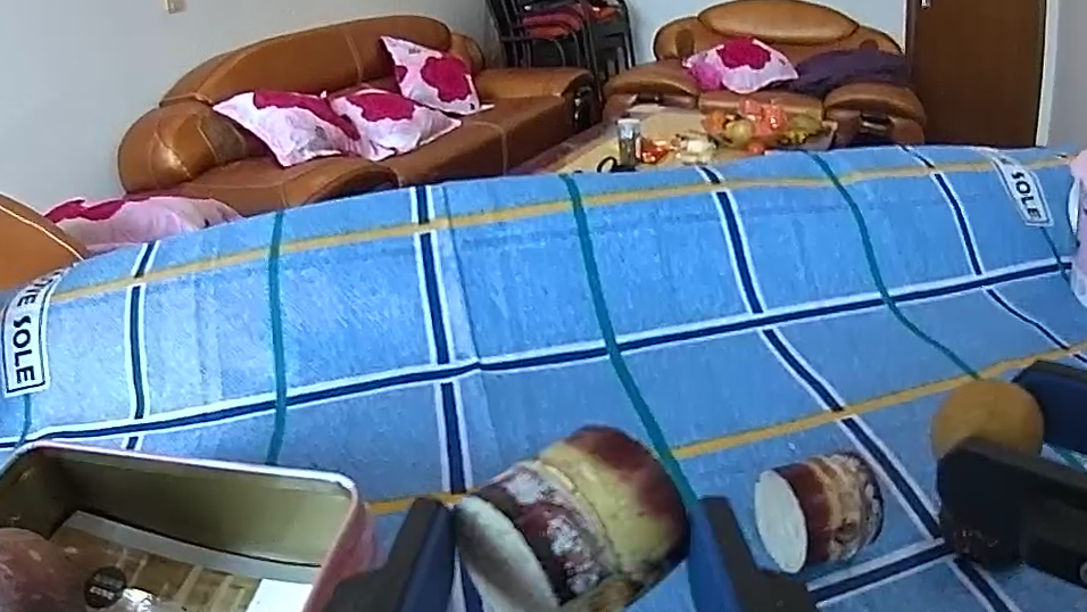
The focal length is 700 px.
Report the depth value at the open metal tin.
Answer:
about 20.2 cm
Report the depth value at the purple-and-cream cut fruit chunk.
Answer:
about 10.5 cm
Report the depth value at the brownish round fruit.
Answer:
about 14.3 cm
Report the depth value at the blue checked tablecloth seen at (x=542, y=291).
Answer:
about 33.4 cm
